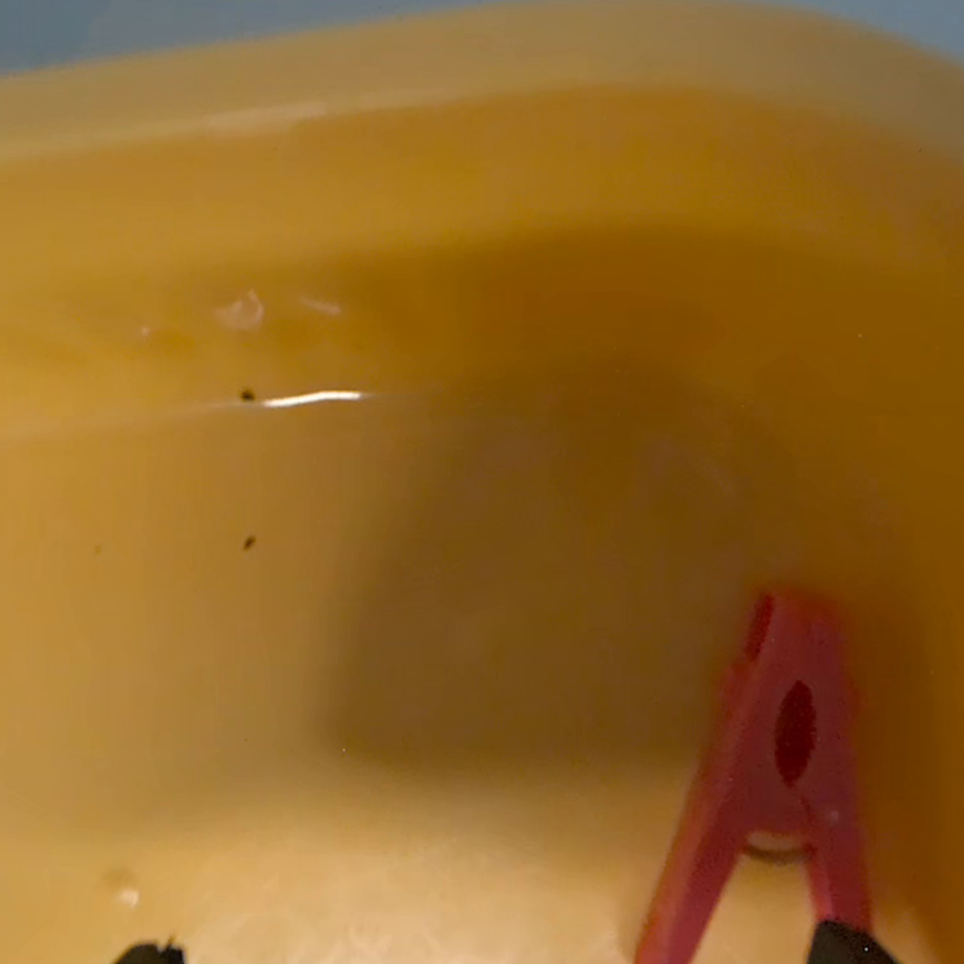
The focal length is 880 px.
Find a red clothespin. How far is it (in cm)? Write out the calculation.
Location: (770, 784)
Edge pixels: (687, 799), (863, 857)
Size in the image = √((863 − 687)² + (857 − 799)²) = 185 px
Actual size ≈ 2.4 cm
Depth = focal length × actual size / size in the image = 880 × 2.4 / 185 = 11.4 cm
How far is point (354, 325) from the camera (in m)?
0.12
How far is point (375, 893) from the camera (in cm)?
12.6
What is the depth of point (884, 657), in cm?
11.9
